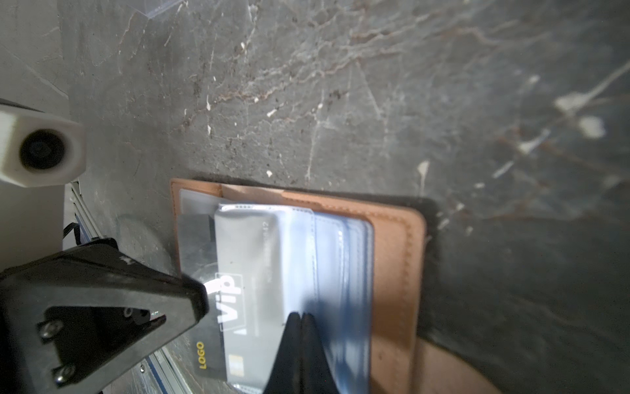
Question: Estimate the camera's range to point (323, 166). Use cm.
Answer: I'd estimate 8.8 centimeters.

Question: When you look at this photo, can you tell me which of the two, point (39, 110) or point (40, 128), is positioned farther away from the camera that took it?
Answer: Point (39, 110) is deeper.

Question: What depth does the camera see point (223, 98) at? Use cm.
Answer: Approximately 12.0 centimeters.

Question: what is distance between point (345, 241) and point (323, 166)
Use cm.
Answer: Close to 2.8 centimeters.

